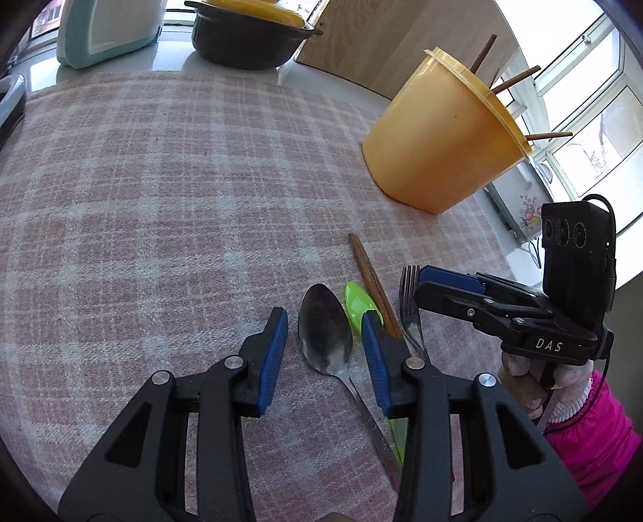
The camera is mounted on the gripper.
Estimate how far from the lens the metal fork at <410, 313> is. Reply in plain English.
That's 17.5cm.
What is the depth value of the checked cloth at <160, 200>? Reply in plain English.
Maybe 11.9cm.
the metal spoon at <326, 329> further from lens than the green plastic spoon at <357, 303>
no
